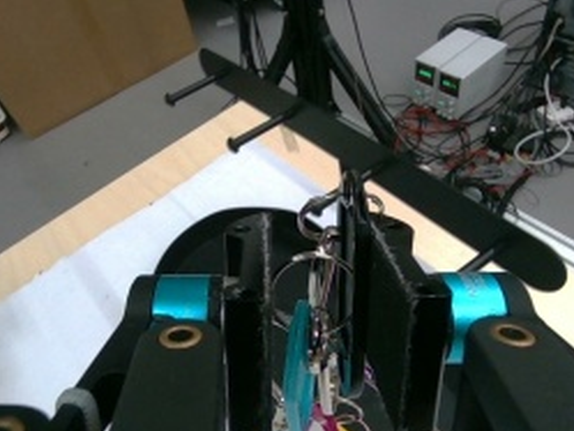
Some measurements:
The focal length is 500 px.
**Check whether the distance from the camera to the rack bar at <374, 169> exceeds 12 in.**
no

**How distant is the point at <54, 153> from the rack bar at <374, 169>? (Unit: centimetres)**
around 171.5 cm

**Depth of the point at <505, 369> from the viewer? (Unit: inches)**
around 2.4 in

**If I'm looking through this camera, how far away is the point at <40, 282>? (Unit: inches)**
around 18.5 in

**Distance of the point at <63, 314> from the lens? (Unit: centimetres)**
around 44.0 cm

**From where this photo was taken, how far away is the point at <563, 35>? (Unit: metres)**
around 1.427 m

